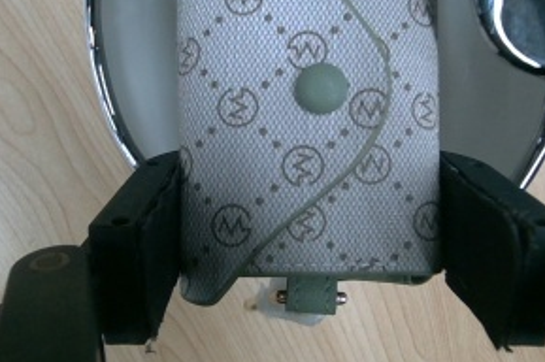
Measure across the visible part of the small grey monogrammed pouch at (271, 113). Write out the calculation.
True size ≈ 5.3 cm
Edges: (182, 115), (437, 110)
Size in pixels = √((437 - 182)² + (115 - 110)²) = 255 px
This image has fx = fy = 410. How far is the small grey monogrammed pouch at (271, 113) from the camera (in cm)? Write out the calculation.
Distance = focal length × true size / size in pixels = 410 × 5.3 / 255 = 8.5 cm
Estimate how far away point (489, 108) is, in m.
0.112
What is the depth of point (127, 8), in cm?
11.0
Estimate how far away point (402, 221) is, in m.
0.085
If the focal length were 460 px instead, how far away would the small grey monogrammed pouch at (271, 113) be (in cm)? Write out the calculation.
Distance = focal length × true size / size in pixels = 460 × 5.3 / 255 = 9.6 cm
